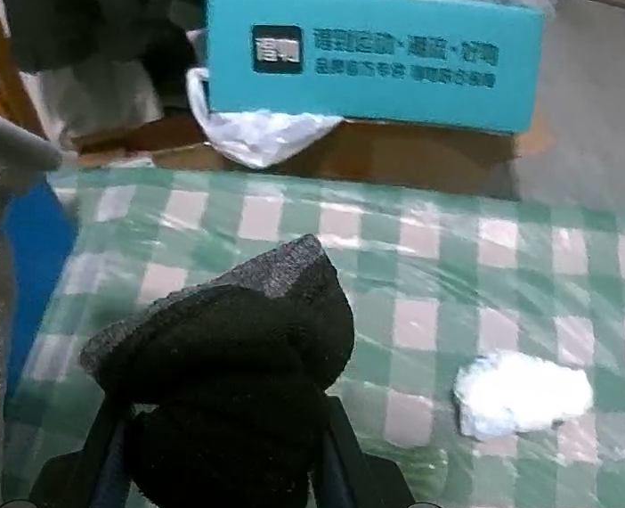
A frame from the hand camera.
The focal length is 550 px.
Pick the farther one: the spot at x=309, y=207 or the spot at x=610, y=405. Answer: The spot at x=309, y=207
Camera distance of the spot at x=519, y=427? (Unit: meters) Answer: 0.303 m
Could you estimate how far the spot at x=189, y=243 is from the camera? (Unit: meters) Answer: 0.399 m
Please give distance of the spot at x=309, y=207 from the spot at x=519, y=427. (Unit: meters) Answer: 0.218 m
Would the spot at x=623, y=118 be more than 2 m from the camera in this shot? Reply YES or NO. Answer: NO
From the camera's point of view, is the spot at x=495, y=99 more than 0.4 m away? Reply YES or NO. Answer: YES
